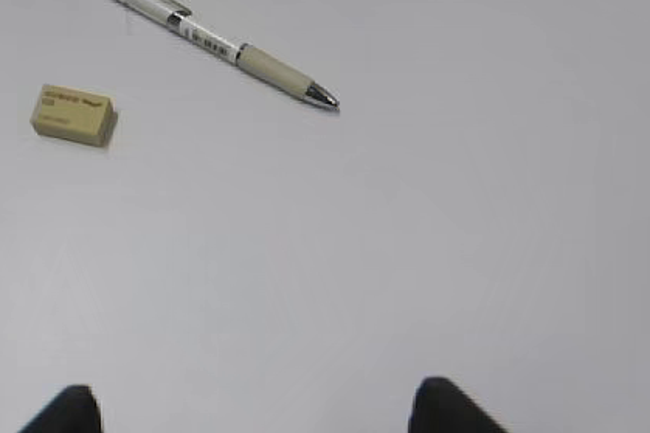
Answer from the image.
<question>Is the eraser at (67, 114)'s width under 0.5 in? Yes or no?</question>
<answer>No.</answer>
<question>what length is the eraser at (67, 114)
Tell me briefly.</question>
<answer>around 1.3 in</answer>
